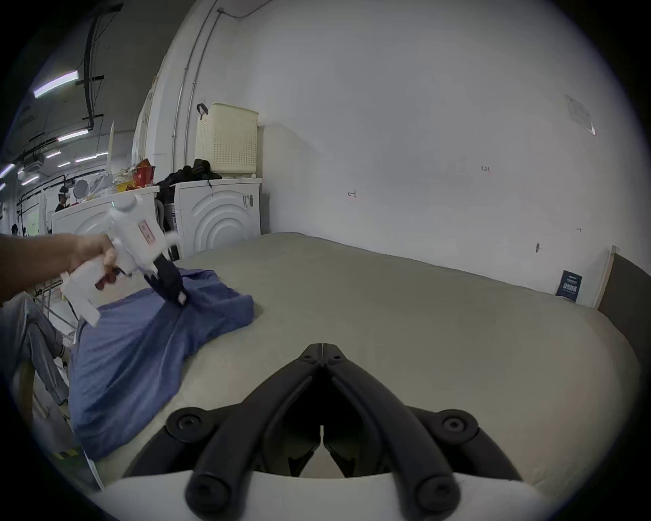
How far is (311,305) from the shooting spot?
448 millimetres

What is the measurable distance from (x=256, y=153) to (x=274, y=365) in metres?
1.31

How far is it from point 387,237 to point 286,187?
71.2cm

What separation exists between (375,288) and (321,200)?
0.69 meters

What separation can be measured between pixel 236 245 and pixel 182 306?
2.135 ft

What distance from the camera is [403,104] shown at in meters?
0.67

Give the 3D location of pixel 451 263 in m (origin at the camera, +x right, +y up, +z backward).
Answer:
(0.586, -0.011, -0.773)

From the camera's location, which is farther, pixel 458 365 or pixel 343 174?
pixel 343 174

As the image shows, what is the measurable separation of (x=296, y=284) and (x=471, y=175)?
84.1 centimetres

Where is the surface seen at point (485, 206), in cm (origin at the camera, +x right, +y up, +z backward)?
(69.5, 23.9, -62.5)

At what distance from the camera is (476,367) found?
0.804 ft

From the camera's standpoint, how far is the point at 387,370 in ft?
0.89

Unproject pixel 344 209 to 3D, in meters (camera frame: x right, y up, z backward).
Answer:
(0.102, 0.277, -1.008)

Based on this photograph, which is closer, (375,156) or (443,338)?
(443,338)

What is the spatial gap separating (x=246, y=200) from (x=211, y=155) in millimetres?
360

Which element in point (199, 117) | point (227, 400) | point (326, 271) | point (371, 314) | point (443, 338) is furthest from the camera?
point (199, 117)

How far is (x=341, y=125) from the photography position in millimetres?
862

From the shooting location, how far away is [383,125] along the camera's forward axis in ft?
2.47

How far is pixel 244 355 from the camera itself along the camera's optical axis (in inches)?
11.33

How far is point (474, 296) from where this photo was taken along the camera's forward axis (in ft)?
1.62

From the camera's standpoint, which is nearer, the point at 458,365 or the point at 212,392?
the point at 212,392

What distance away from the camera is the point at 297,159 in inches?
42.17

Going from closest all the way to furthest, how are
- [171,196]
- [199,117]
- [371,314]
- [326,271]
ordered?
[371,314]
[326,271]
[171,196]
[199,117]
